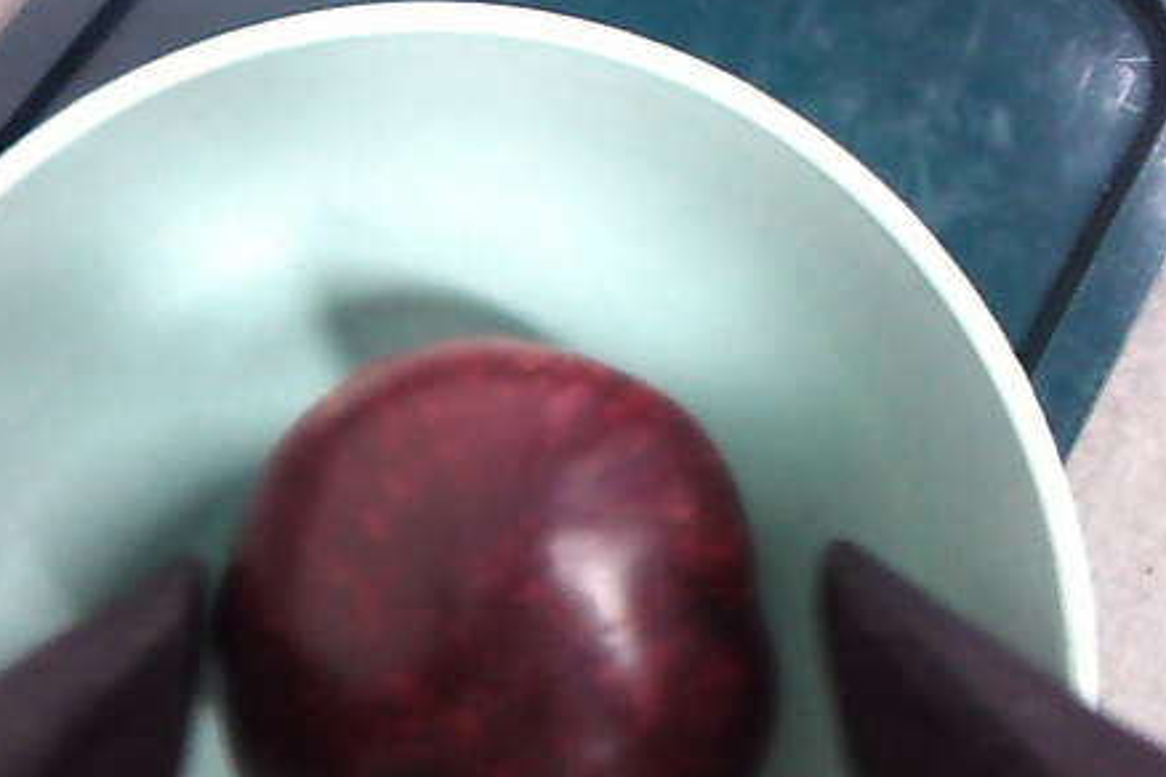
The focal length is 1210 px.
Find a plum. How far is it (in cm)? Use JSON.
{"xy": [493, 634], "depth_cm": 10.3}
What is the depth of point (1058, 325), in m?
0.178
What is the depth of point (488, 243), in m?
0.154
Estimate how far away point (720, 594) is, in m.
0.111
